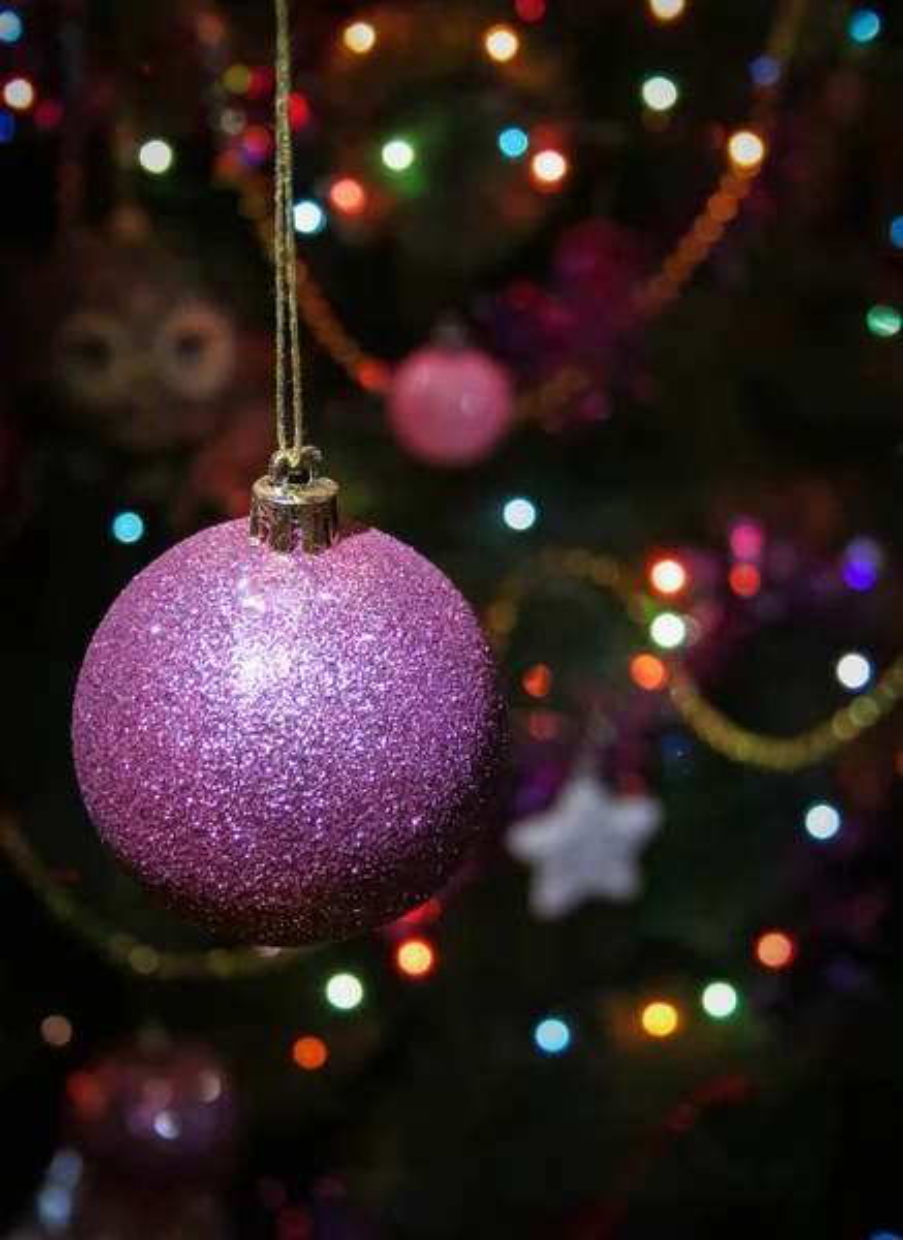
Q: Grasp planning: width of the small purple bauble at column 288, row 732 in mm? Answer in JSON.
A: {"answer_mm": 57}
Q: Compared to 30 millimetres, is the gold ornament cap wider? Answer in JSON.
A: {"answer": false}
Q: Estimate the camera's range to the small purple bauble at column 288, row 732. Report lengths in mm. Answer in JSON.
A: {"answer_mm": 310}
